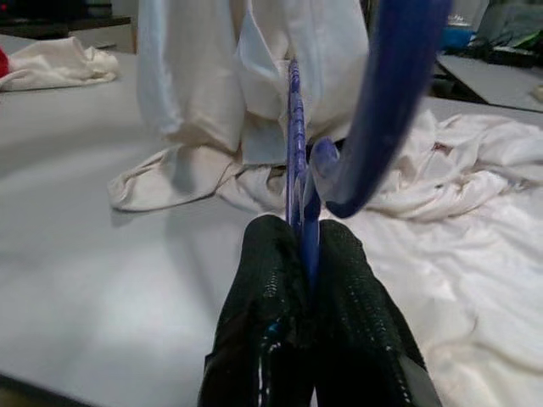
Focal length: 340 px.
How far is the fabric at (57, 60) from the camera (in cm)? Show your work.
True size ≈ 8.0 cm
Edges: (56, 40), (60, 87)
Size in the image = sqrt((60 - 56)^2 + (87 - 40)^2) = 47 px
Depth = focal length * true size / size in the image = 340 * 8.0 / 47 = 57.9 cm
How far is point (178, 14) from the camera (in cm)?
22.8
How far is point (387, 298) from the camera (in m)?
0.066
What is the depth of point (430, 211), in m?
0.285
